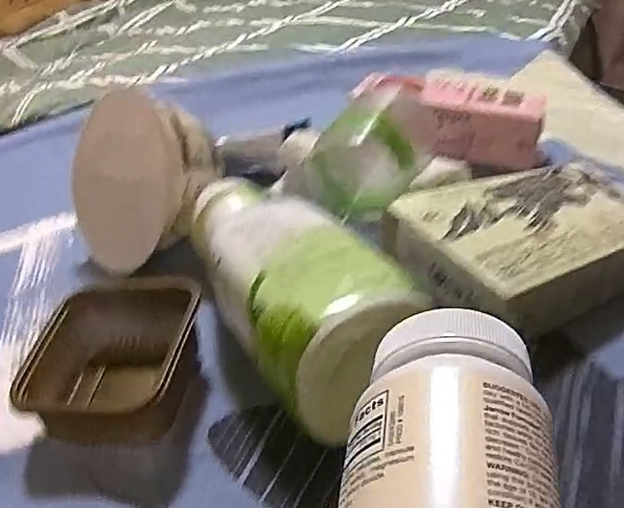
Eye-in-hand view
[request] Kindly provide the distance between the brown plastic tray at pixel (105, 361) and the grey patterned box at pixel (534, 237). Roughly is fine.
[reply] 0.19 metres
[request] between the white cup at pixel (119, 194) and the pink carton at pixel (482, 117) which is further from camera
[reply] The pink carton
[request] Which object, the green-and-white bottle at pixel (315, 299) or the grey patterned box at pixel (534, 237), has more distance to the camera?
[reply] The grey patterned box
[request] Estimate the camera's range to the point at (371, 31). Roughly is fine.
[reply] 1.43 metres
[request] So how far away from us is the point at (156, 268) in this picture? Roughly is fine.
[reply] 0.31 metres
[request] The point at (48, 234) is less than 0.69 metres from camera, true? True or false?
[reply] True
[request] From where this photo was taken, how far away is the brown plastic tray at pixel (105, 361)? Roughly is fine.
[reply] 0.25 metres
